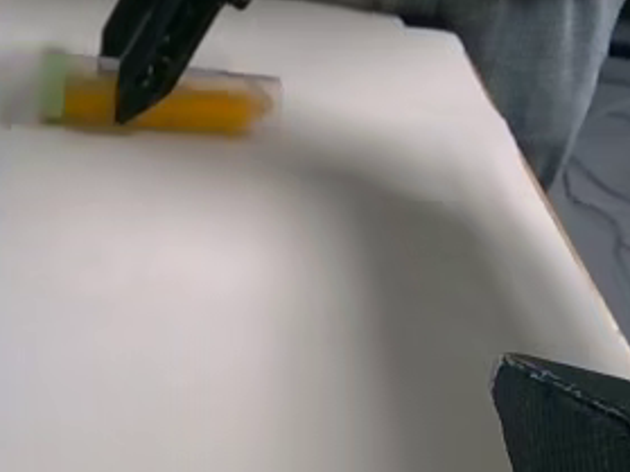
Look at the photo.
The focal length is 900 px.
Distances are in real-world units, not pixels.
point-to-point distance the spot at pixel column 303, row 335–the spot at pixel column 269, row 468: 7.1cm.
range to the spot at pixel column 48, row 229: 33.7cm.
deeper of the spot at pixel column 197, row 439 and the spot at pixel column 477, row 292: The spot at pixel column 477, row 292.
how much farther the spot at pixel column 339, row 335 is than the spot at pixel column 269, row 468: 6.8cm.
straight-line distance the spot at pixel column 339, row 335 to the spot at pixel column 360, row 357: 1.3cm.
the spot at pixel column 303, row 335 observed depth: 30.8cm.
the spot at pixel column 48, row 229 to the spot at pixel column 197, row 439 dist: 12.8cm.
